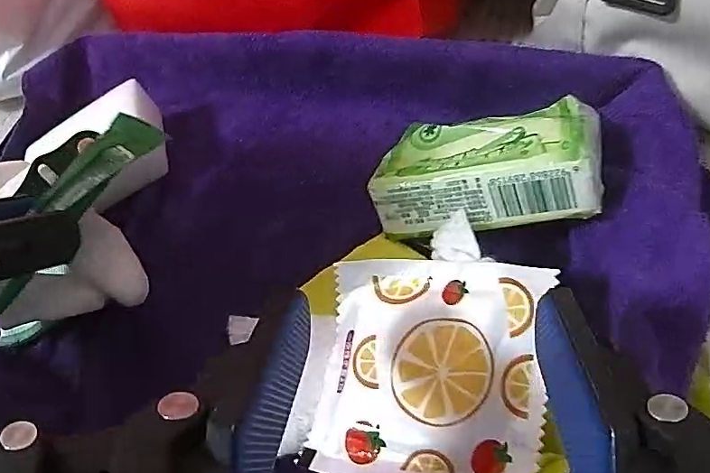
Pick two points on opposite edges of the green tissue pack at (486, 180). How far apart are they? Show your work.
True span ≈ 3.7 cm
Opposite edges: (479, 119), (493, 229)
Apparent span = √((493 - 479)² + (229 - 119)²) = 111 px
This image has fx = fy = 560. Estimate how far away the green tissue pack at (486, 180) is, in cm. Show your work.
Distance from the camera = focal length × true span / apparent span = 560 × 3.7 / 111 = 18.7 cm
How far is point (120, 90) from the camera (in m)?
0.25
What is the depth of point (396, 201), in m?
0.19
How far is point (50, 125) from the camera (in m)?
0.27
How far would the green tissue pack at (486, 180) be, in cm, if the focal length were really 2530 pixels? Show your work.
Distance from the camera = focal length × true span / apparent span = 2530 × 3.7 / 111 = 84.3 cm
